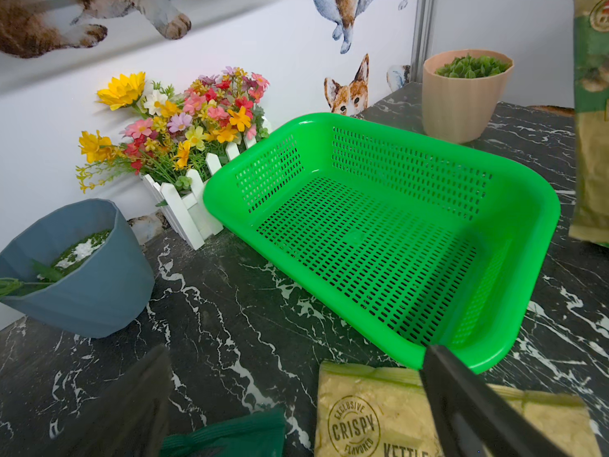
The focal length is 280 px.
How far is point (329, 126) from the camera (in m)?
0.481
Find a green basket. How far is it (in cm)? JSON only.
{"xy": [409, 225], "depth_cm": 40.9}
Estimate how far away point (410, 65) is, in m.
0.764
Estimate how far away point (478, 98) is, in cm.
45.3
